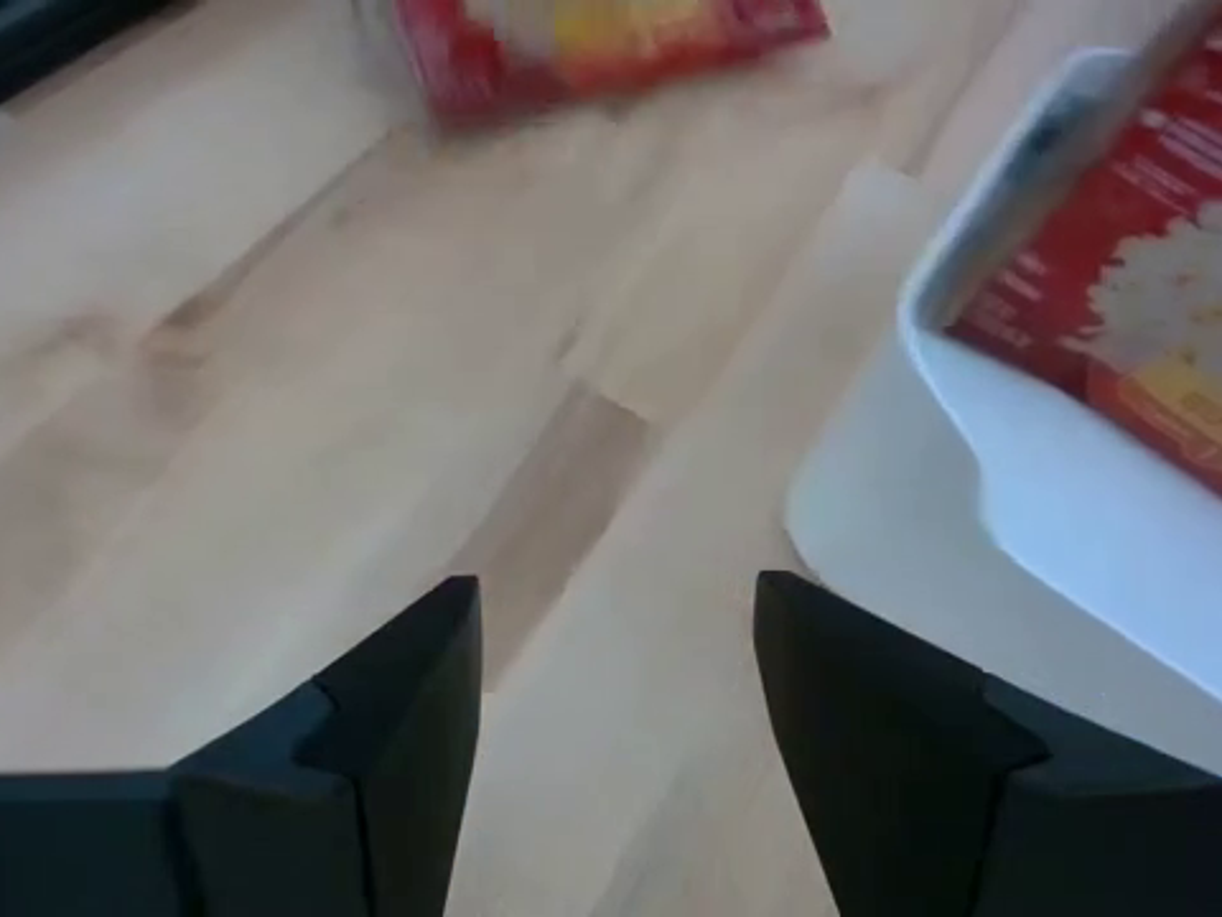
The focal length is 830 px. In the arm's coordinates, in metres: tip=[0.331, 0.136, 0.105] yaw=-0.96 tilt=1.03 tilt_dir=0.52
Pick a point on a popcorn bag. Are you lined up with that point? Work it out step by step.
Popcorn bag: pixel (1164, 296)
Where the gripper would land if lowered straight down: (514, 838)
Gap right in the picture ≈ 0.174 m
Gap up in the picture ≈ 0.130 m
Picture right, in the arm's axes = (cos(yaw), sin(yaw)) = (cos(-0.96), sin(-0.96)) = (0.574, -0.819)
Picture up, in the arm's axes = (-sin(yaw), cos(yaw)) = (0.819, 0.574)
Move = gap right * picture right + gap up * picture up = 0.174 * (0.574, -0.819) + 0.130 * (0.819, 0.574) = (0.206, -0.068) m
Target = tip + move = (0.331, 0.136) + (0.206, -0.068) = (0.537, 0.068) m
Distance to move = sqrt(0.206^2 + (-0.068)^2) = 0.217 m
Lined up (within 0.02 m)? 0.217 >= 0.02, so no
